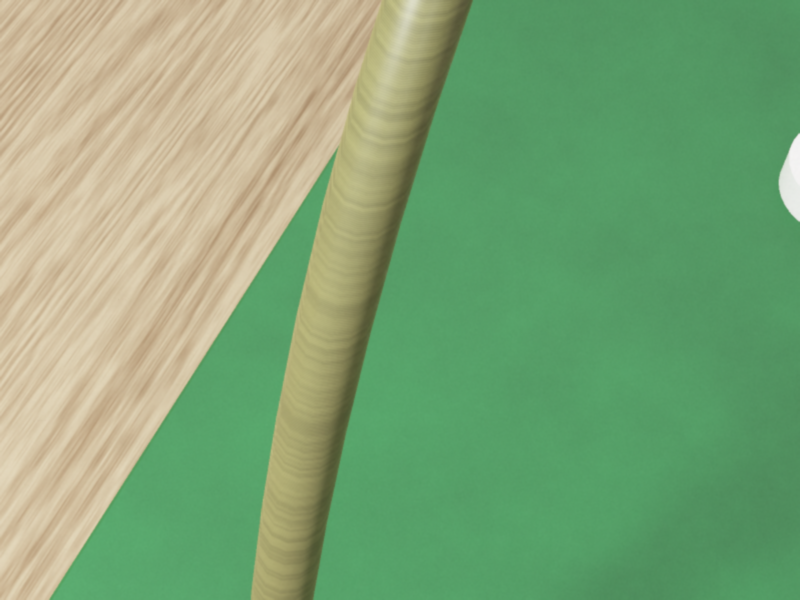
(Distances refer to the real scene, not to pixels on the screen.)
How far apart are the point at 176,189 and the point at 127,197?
52 mm

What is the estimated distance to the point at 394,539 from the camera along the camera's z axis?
591mm

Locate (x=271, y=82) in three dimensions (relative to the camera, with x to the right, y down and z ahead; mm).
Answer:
(-144, -243, 1614)

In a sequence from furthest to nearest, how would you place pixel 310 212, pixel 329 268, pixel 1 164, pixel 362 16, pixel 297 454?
pixel 362 16 → pixel 1 164 → pixel 310 212 → pixel 297 454 → pixel 329 268

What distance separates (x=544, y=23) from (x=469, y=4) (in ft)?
1.74

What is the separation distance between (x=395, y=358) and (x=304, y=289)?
37.5 cm

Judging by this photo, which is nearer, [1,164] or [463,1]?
[463,1]

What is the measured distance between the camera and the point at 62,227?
149.6 centimetres

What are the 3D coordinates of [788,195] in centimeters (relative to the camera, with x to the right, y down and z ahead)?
(18.5, -5.0, 68.7)

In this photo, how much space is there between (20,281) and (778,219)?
954 millimetres

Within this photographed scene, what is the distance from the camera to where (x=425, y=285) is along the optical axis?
2.165ft

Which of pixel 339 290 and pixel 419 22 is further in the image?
pixel 339 290

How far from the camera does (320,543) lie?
1.012ft

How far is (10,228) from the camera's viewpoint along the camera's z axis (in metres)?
1.49

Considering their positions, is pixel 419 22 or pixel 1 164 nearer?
pixel 419 22

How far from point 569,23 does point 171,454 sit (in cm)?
31.4

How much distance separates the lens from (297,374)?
0.891 feet

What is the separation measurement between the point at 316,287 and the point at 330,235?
12 mm

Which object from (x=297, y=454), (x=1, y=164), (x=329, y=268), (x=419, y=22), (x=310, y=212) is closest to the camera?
(x=419, y=22)

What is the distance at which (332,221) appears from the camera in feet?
0.82

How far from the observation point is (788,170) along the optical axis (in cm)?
68.4

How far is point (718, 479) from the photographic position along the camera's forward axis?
61.1 cm

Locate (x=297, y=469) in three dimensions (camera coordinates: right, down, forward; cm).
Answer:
(-2.0, 3.4, 28.6)
